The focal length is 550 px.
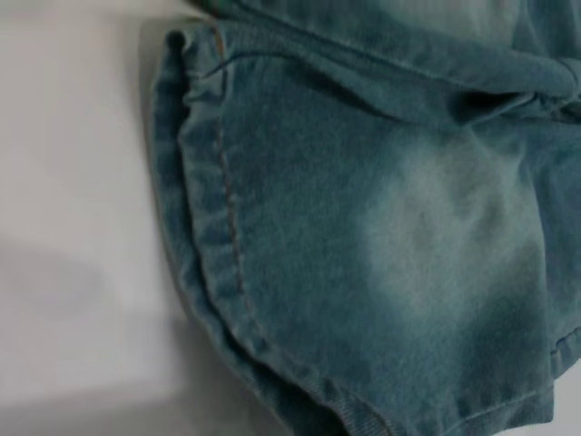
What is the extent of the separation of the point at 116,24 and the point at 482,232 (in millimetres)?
212

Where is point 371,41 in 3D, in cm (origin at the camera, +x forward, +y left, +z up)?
(21.1, -3.3, 6.8)

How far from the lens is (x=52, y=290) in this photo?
0.480 feet

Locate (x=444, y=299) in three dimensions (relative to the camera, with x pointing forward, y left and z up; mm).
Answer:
(275, -79, -39)

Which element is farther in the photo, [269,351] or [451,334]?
[451,334]

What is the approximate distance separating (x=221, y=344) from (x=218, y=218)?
0.136 feet

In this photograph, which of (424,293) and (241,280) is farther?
(424,293)

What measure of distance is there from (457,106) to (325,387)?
151 millimetres

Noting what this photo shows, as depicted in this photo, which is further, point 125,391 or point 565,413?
point 565,413

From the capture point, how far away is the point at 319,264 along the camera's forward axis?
21.3 centimetres

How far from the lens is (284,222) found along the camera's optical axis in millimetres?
200

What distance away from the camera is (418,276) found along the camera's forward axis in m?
0.261

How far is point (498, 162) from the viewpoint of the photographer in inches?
12.14

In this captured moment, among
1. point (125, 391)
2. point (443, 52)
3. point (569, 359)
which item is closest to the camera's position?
point (125, 391)

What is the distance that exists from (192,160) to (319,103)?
0.218 ft

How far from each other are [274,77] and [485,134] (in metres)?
0.156

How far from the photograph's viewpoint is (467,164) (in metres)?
0.288

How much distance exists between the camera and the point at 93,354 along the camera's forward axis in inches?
6.02

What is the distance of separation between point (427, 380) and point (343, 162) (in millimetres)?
114

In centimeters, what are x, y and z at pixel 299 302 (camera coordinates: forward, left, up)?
(20.4, -0.5, -3.1)

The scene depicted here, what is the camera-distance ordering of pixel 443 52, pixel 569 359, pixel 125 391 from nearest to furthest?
pixel 125 391
pixel 443 52
pixel 569 359

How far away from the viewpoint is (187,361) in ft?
0.569

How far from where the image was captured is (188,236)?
17.3 cm
